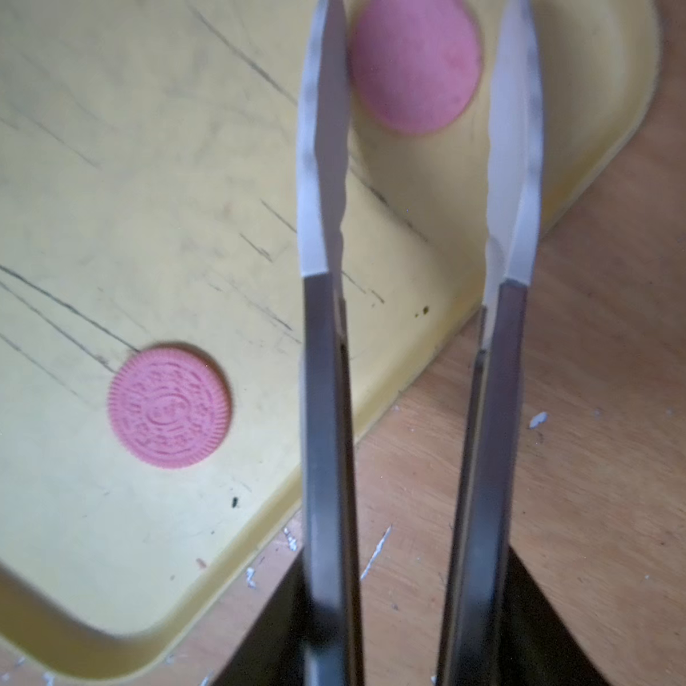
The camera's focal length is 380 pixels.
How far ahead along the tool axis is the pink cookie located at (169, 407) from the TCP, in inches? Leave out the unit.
2.0
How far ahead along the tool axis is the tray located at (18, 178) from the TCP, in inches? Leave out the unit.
2.9
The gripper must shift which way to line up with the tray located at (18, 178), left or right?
left
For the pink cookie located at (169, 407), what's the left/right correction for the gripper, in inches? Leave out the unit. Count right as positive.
-3.3
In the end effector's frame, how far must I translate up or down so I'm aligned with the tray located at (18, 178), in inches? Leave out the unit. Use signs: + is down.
-3.0
